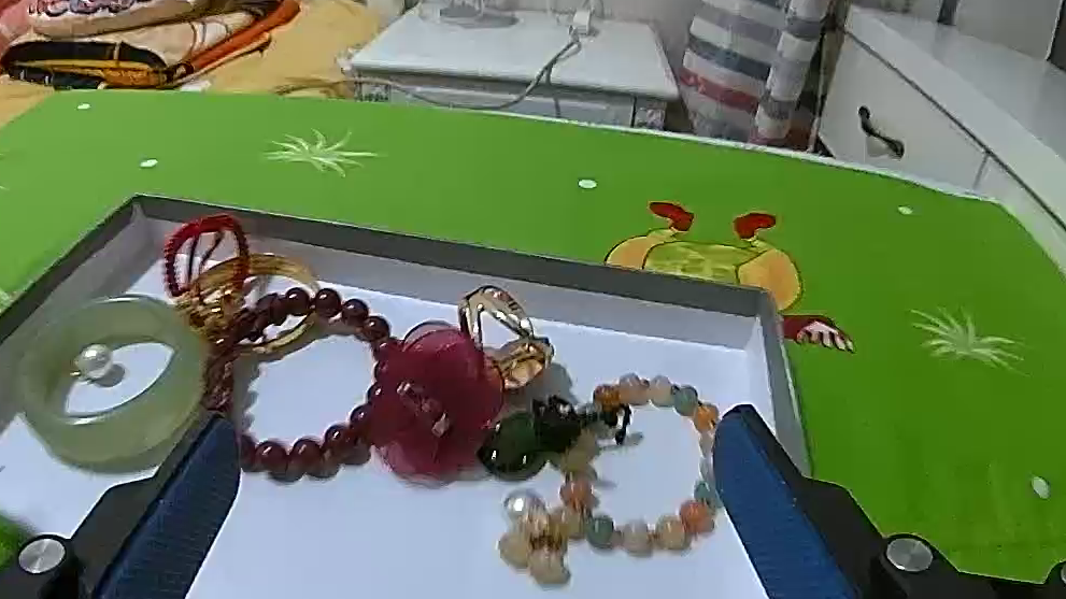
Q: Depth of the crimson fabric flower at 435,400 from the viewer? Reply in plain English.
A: Estimated at 201 mm.
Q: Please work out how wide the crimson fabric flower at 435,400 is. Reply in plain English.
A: I'd put it at 40 mm.
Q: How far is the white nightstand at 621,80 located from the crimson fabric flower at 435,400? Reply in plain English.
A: Approximately 883 mm.
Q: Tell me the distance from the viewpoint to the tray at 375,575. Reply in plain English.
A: Somewhere near 176 mm.
